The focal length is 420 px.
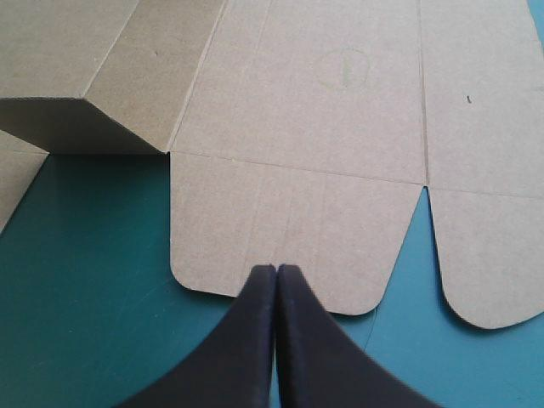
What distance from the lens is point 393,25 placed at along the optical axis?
0.392m

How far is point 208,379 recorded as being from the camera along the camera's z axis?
0.217 ft

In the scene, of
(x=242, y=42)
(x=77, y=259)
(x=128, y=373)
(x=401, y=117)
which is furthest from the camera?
(x=242, y=42)

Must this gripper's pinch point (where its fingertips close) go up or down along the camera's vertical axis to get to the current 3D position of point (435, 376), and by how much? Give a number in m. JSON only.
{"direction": "down", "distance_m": 0.069}

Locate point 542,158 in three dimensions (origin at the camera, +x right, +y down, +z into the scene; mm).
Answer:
(190, -18, 297)

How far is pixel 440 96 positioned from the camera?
337 millimetres

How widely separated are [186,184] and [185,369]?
23.7 centimetres

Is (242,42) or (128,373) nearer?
(128,373)

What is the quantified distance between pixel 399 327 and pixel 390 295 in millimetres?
19

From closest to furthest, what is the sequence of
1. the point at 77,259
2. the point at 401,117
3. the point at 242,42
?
the point at 77,259 → the point at 401,117 → the point at 242,42

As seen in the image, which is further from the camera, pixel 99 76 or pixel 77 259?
pixel 99 76

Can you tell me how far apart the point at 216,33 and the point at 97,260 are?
237mm

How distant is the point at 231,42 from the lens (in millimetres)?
390

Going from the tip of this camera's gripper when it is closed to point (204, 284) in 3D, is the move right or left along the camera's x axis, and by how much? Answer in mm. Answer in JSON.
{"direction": "left", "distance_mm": 42}

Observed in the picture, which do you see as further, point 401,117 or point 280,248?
point 401,117

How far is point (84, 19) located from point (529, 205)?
1.402 feet

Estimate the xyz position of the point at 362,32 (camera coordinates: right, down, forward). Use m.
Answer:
(0.084, -0.139, 0.388)

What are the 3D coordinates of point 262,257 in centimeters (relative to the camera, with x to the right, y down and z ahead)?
(-0.6, 4.6, 26.5)

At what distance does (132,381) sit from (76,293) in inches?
2.66

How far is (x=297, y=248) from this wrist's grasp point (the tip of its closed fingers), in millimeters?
146

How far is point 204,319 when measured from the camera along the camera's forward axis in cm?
24.8

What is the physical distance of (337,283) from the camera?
252mm

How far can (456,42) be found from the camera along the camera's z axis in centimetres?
37.3

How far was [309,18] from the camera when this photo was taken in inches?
15.96

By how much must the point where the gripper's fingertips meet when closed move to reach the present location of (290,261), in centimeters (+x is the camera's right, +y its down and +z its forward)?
(1.1, 1.6, 14.0)

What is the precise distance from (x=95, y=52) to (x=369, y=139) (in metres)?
0.267

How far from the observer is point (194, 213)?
286 millimetres
